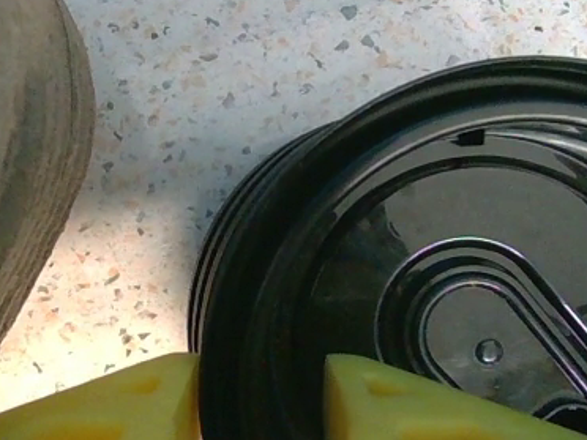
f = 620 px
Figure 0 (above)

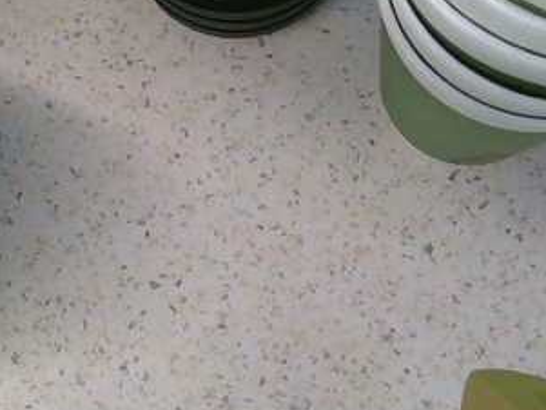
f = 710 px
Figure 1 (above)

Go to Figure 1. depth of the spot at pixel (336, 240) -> about 29.2 centimetres
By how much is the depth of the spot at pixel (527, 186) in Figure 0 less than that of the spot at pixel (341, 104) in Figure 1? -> 19.7 centimetres
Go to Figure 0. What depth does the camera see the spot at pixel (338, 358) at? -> about 8.8 centimetres
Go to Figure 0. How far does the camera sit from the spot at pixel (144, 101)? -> about 14.6 centimetres
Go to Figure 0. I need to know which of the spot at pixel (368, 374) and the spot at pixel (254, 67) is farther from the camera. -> the spot at pixel (254, 67)
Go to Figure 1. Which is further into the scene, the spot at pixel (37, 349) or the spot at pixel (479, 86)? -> the spot at pixel (37, 349)
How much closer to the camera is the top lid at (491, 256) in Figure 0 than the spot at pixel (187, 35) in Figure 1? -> 20.0 centimetres
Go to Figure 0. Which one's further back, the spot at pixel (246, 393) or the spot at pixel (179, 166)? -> the spot at pixel (179, 166)
